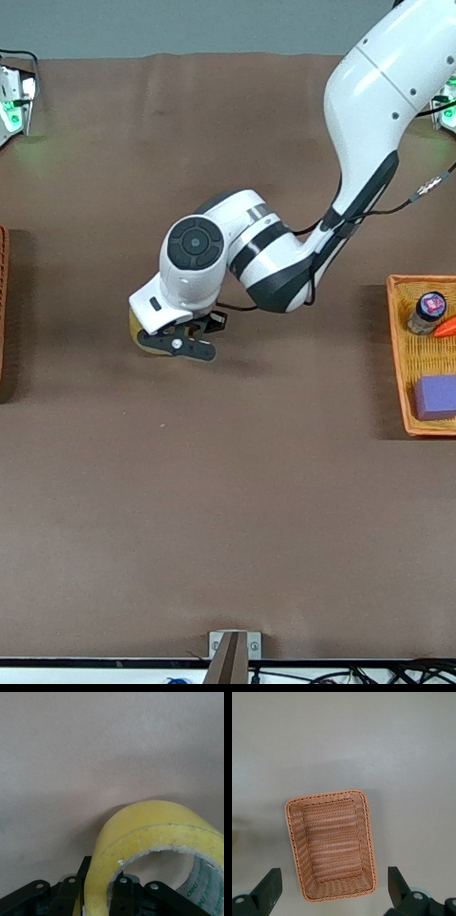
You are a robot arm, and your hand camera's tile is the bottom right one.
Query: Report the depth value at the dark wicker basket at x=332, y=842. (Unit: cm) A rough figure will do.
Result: about 59 centimeters
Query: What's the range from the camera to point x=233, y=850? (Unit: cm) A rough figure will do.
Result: about 60 centimeters
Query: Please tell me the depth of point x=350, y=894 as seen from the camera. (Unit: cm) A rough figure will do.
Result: about 55 centimeters
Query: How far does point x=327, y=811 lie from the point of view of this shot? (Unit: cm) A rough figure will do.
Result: about 58 centimeters
